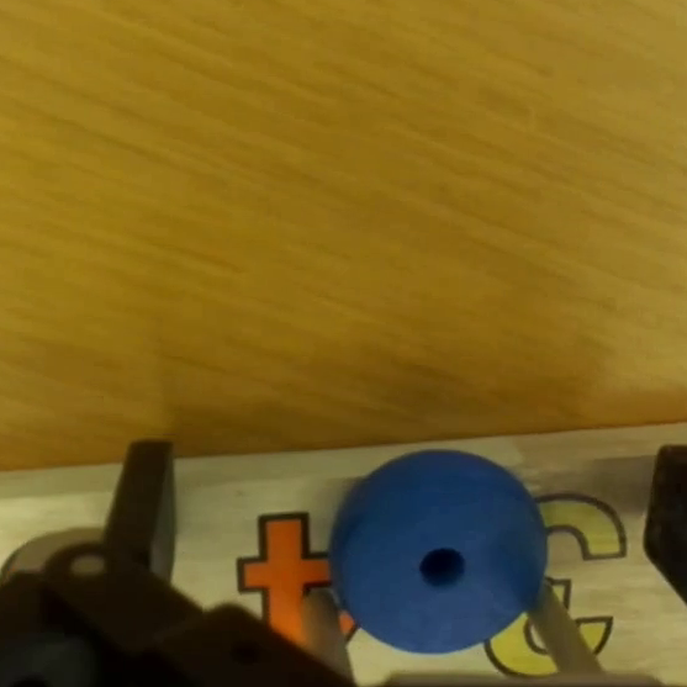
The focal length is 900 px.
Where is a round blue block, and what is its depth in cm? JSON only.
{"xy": [436, 535], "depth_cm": 15.7}
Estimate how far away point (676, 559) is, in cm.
15.1
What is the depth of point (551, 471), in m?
0.17
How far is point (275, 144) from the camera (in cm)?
15.0
